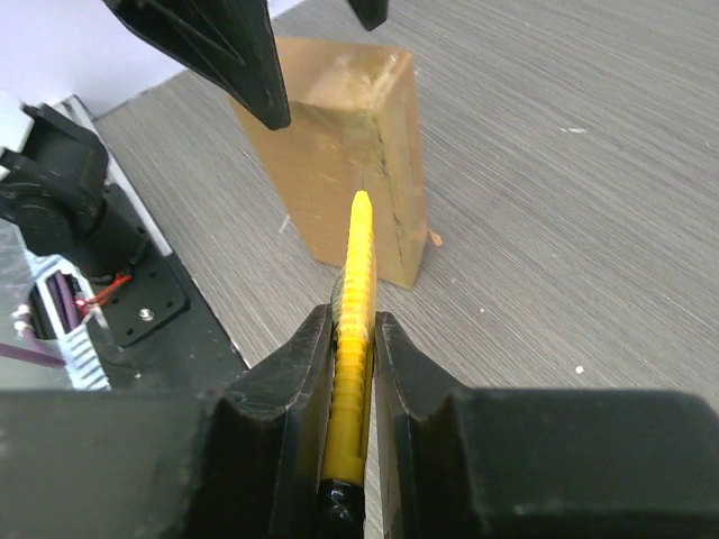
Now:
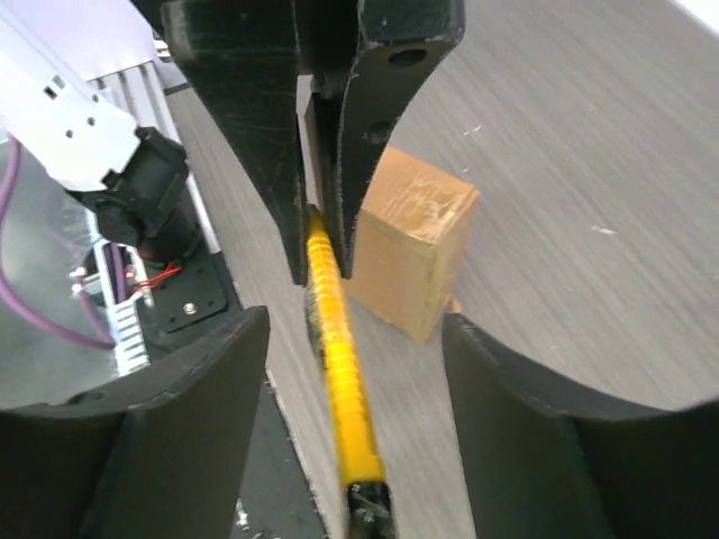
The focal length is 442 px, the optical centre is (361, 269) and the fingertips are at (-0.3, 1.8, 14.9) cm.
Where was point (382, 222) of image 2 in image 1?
[310, 108]
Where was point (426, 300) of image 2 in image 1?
[392, 212]
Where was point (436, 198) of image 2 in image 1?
[365, 67]
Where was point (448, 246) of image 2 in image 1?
[395, 124]
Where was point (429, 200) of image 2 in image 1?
[358, 71]
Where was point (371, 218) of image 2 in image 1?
[298, 110]
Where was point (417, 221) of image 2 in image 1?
[349, 93]
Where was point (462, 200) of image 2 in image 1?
[394, 61]
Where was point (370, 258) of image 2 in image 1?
[318, 181]
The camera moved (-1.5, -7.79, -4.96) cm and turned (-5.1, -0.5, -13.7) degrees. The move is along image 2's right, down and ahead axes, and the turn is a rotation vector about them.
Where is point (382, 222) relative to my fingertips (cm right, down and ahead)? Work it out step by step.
In image 1: (310, 108)
Lens distortion: small
With the camera's turn undone = (310, 108) rotated by (5.1, 0.5, 13.7) degrees = (358, 55)
Shift in y = 55 - 222 = -167 px
Pixels from centre = 55 - 269 = -214 px
Depth = (focal length * move down - pixels from centre * move ahead) / shift = (442 * (-7.79) - (-214) * (-4.96)) / (-167) = (-3443.18 - 1061.44) / (-167) = -4504.62 / (-167) = 27.0 cm
Right of the camera = (x - centre x) * depth / focal length = (382 - 361) * 27.0 / 442 = 1.3 cm
Down from the camera = (y - centre y) * depth / focal length = (222 - 269) * 27.0 / 442 = -2.9 cm
From the fingertips = (right, down, depth) - fingertips = (1.3, -2.9, 27.0) - (-0.3, 1.8, 14.9) = (1.6, -4.7, 12.1) cm
Would the fingertips close on that exact spot? no
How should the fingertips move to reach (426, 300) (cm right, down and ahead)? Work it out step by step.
In image 1: (392, 212)
Lens distortion: small
With the camera's turn undone = (392, 212) rotated by (5.1, 0.5, 13.7) degrees = (414, 181)
Shift in y = 181 - 300 = -119 px
Pixels from centre = 181 - 269 = -88 px
Depth = (focal length * move down - pixels from centre * move ahead) / shift = (442 * (-7.79) - (-88) * (-4.96)) / (-119) = (-3443.18 - 436.48) / (-119) = -3879.66 / (-119) = 32.6 cm
Right of the camera = (x - centre x) * depth / focal length = (426 - 361) * 32.6 / 442 = 4.8 cm
Down from the camera = (y - centre y) * depth / focal length = (300 - 269) * 32.6 / 442 = 2.3 cm
From the fingertips = (right, down, depth) - fingertips = (4.8, 2.3, 32.6) - (-0.3, 1.8, 14.9) = (5.1, 0.5, 17.7) cm
Would the fingertips close on that exact spot? no
